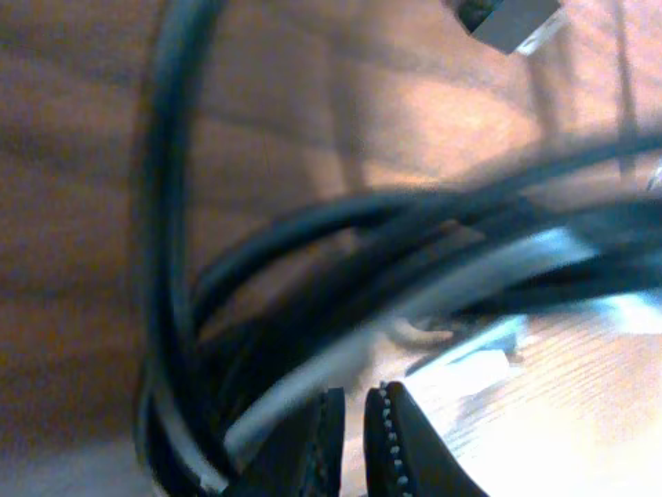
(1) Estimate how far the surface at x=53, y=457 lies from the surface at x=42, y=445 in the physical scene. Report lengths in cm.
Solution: 0.3
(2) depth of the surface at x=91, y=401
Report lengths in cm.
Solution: 6.7
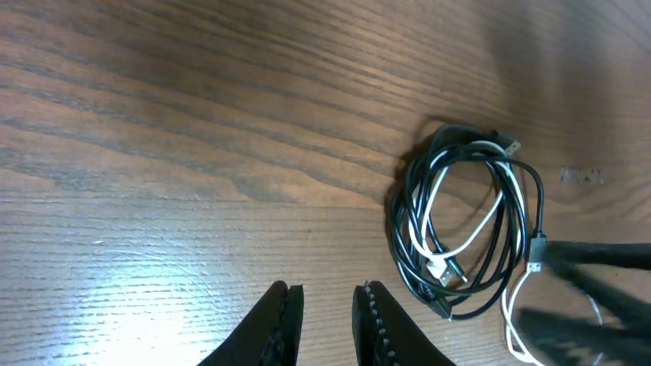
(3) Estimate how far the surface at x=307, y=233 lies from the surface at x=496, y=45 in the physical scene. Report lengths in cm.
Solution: 21.1
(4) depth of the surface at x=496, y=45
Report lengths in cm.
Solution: 26.1
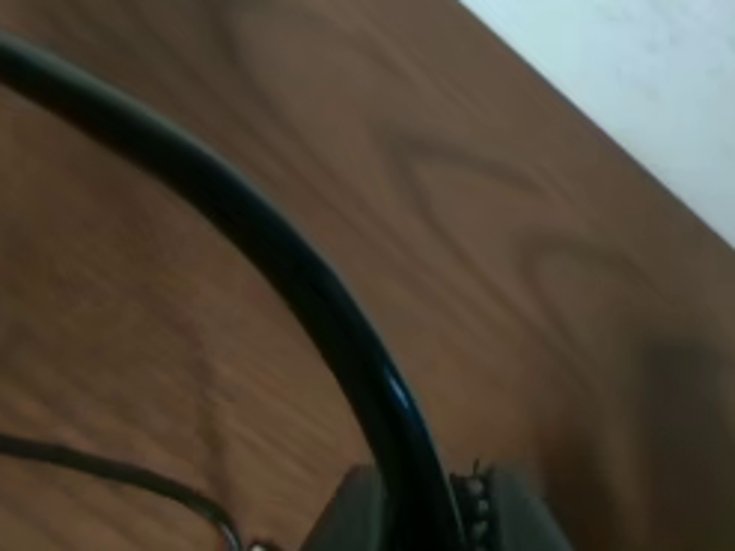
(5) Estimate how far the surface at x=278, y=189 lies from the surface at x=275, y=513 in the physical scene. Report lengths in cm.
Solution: 13.4
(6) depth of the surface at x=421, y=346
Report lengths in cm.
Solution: 45.1
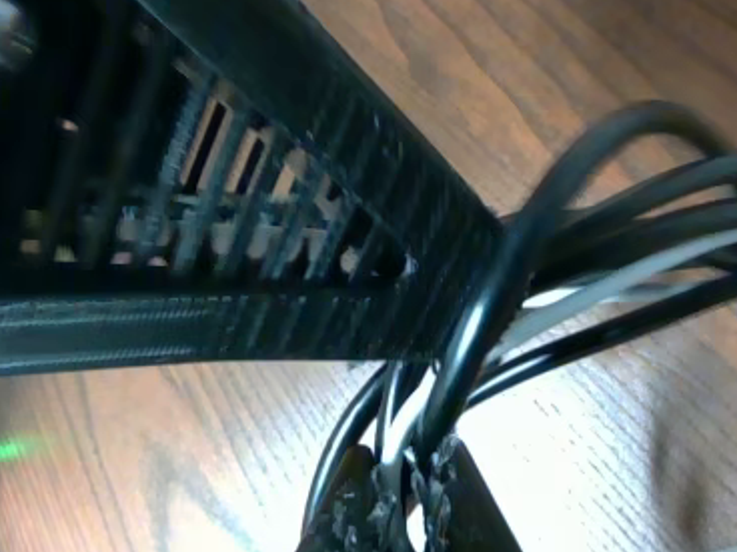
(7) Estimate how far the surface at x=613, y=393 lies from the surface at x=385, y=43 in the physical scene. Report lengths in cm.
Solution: 16.2
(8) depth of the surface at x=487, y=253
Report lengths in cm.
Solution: 7.7
